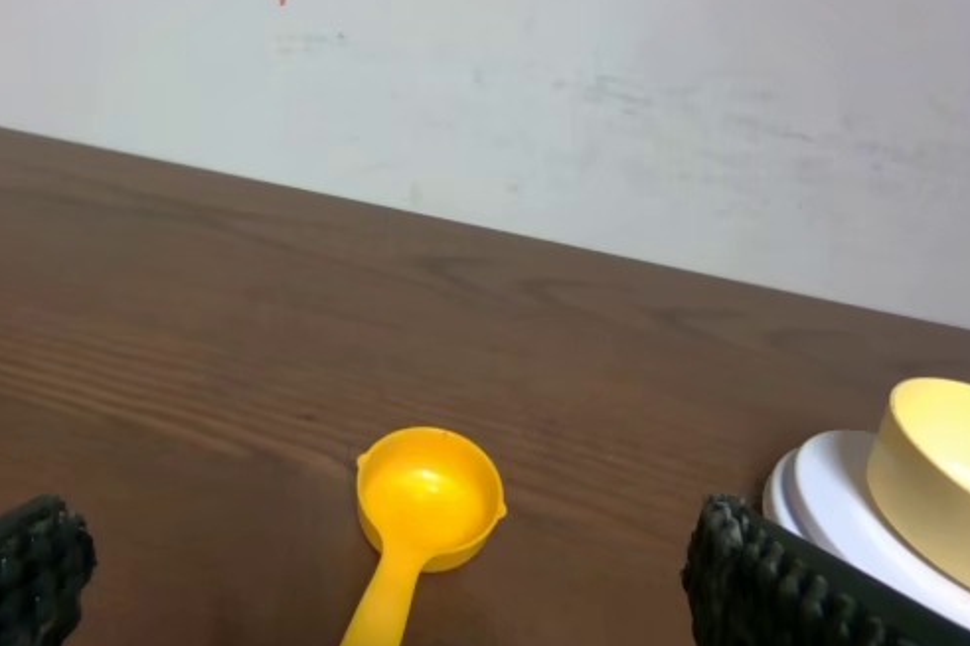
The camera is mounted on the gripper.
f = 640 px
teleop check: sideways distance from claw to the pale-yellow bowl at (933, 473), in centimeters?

22.5 right

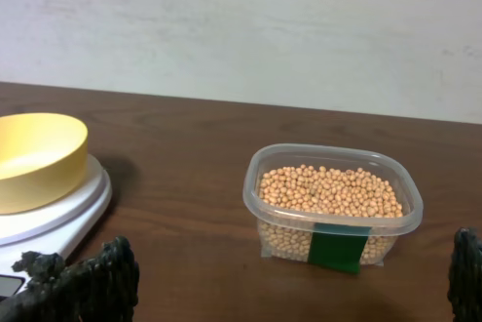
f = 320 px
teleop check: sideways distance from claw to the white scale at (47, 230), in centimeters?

21.0 left

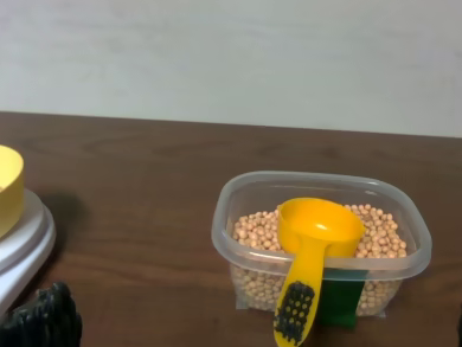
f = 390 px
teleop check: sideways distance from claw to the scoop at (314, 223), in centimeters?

4.1 right

